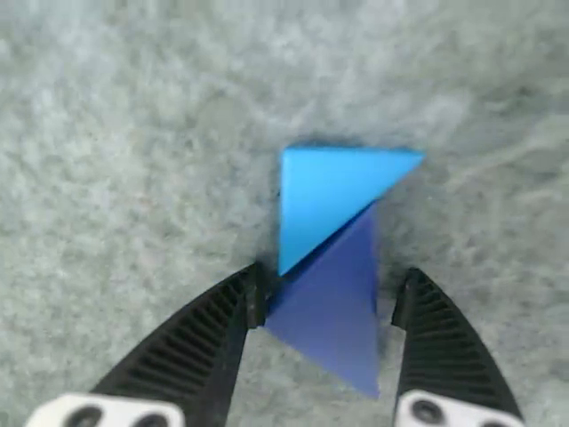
The distance between the lens and the point at x=473, y=183 is 10.9 centimetres.
Seen from the camera, the light blue triangle at x=329, y=191 lies at a depth of 10.2 centimetres.
From the viewpoint of this photo, the point at x=61, y=121 is 10.1 centimetres away.
In the comparison between the dark blue triangle at x=333, y=312 and the point at x=126, y=413, the closer to the camera is the point at x=126, y=413.
Seen from the camera, the point at x=86, y=137 lies at a depth of 10.3 centimetres.
